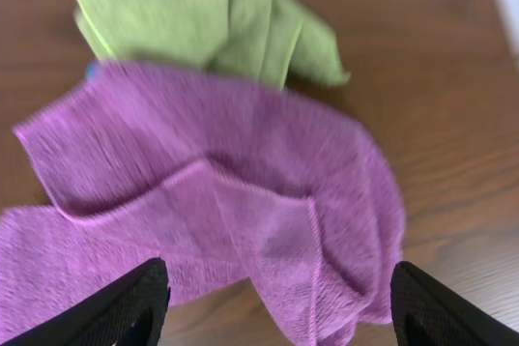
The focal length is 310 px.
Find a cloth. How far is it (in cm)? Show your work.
Pixel: (208, 173)
Endpoints: (187, 71), (187, 301)
Span in pixels = 301 - 71 = 230 px
Real span ≈ 17.1 cm
Depth = focal length × real span / span in pixels = 310 × 17.1 / 230 = 23.0 cm
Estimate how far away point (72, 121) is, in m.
0.211
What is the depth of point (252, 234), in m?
0.218
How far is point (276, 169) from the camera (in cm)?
22.6
